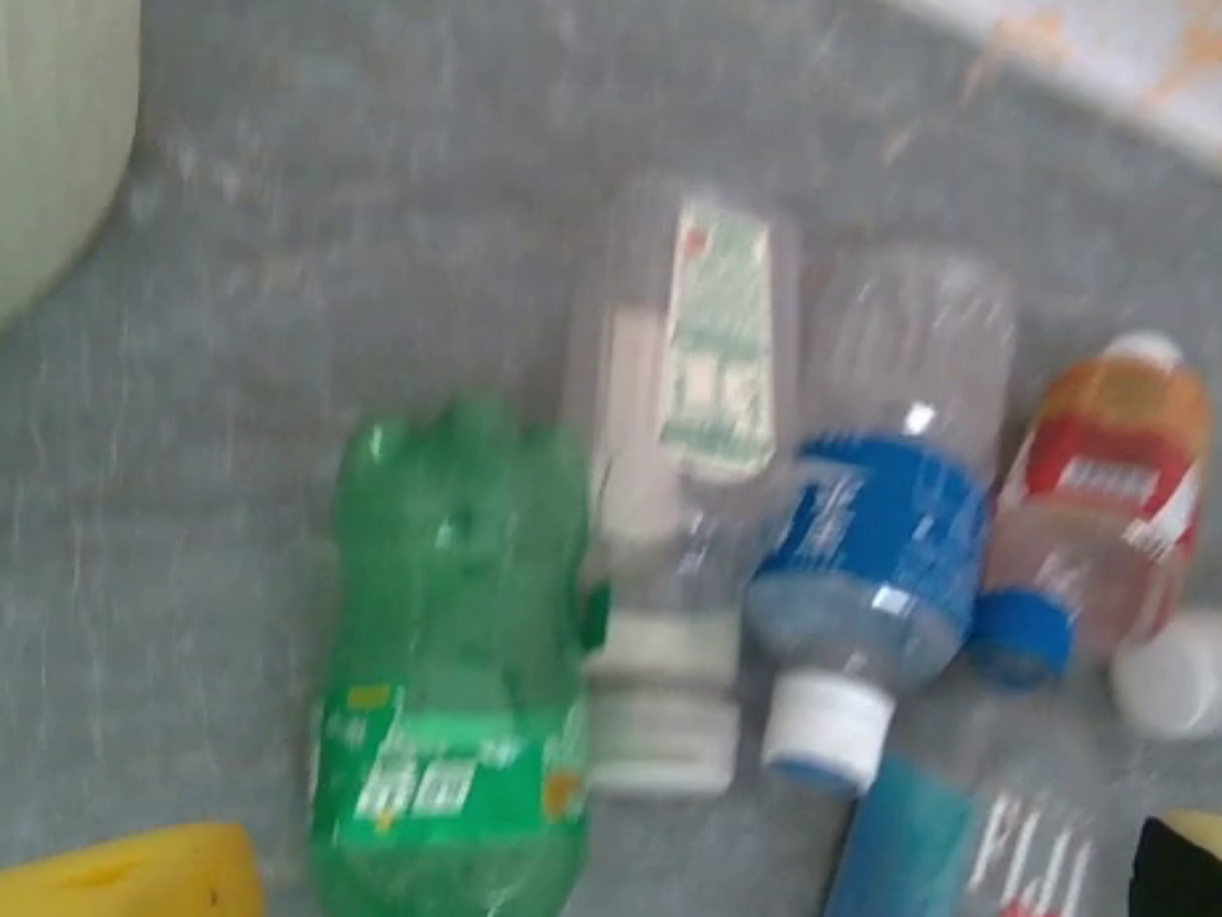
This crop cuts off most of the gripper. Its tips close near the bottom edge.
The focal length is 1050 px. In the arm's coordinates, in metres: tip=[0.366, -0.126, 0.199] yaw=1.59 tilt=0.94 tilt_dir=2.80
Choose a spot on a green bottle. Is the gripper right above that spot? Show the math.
Green bottle: pixel (449, 724)
Spot straight below the gripper: (404, 910)
Gap right in the picture: about 0.005 m
Gap up in the picture: about 0.035 m
Picture right, in the arm's axes = (cos(yaw), sin(yaw)) = (cos(1.59), sin(1.59)) = (-0.019, 1.000)
Picture up, in the arm's axes = (-sin(yaw), cos(yaw)) = (-1.000, -0.019)
Move = gap right * picture right + gap up * picture up = 0.005 * (-0.019, 1.000) + 0.035 * (-1.000, -0.019) = (-0.035, 0.004) m
Goal = tip + move = (0.366, -0.126) + (-0.035, 0.004) = (0.331, -0.122) m
Distance to move = sqrt((-0.035)^2 + 0.004^2) = 0.035 m
Lined up (within 0.02 m)? 0.035 >= 0.02, so no
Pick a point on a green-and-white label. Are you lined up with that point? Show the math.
Green-and-white label: pixel (682, 409)
Spot straight below the gripper: (404, 910)
Gap right in the picture: about 0.056 m
Gap up in the picture: about 0.116 m
Picture right, in the arm's axes = (cos(yaw), sin(yaw)) = (cos(1.59), sin(1.59)) = (-0.019, 1.000)
Picture up, in the arm's axes = (-sin(yaw), cos(yaw)) = (-1.000, -0.019)
Move = gap right * picture right + gap up * picture up = 0.056 * (-0.019, 1.000) + 0.116 * (-1.000, -0.019) = (-0.117, 0.054) m
Goal = tip + move = (0.366, -0.126) + (-0.117, 0.054) = (0.249, -0.072) m
Distance to move = sqrt((-0.117)^2 + 0.054^2) = 0.129 m
Lined up (within 0.02 m)? 0.129 >= 0.02, so no
